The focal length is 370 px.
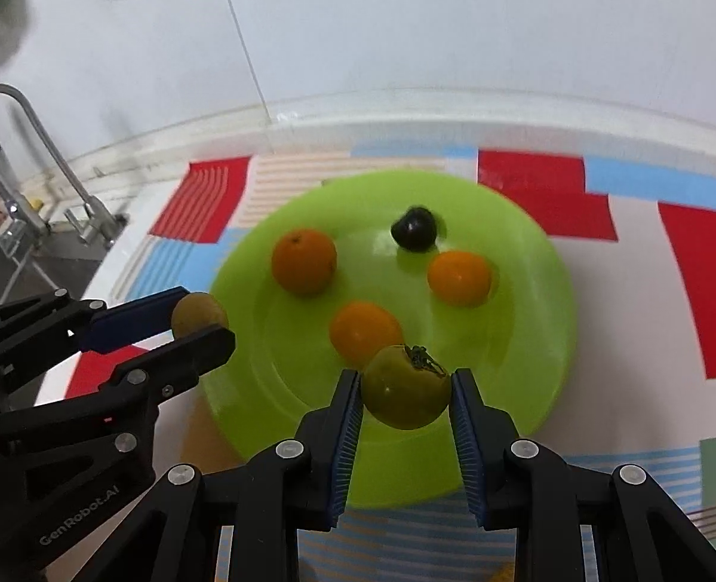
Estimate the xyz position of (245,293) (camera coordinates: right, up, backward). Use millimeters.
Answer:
(-73, -2, -231)

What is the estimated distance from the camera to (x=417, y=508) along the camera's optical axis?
0.491 ft

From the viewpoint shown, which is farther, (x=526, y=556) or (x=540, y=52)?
(x=540, y=52)

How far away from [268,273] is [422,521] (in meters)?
0.174

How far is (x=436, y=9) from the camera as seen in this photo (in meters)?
0.195

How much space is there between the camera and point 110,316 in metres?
0.133

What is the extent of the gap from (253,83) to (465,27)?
186 millimetres

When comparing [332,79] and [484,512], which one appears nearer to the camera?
[484,512]

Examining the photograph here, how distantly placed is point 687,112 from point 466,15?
0.196 metres

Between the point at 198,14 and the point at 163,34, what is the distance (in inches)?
1.92

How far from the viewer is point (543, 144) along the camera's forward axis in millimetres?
242

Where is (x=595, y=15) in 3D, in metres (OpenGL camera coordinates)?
(0.154, 0.189, -0.156)

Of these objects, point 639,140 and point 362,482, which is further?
point 639,140

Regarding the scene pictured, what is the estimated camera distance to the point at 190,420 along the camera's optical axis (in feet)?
0.663

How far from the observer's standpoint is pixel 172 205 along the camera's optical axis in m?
0.321

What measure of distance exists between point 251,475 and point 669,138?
0.337 metres

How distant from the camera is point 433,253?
0.742ft

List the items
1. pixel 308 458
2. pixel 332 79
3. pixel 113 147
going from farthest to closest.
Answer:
pixel 113 147 → pixel 332 79 → pixel 308 458

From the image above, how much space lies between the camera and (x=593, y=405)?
155mm

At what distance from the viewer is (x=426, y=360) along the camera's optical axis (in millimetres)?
112

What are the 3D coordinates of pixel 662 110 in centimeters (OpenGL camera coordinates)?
(23.6, 14.4, -18.9)

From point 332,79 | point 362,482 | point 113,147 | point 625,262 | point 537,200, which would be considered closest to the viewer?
point 362,482

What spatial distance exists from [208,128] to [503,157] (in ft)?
0.932
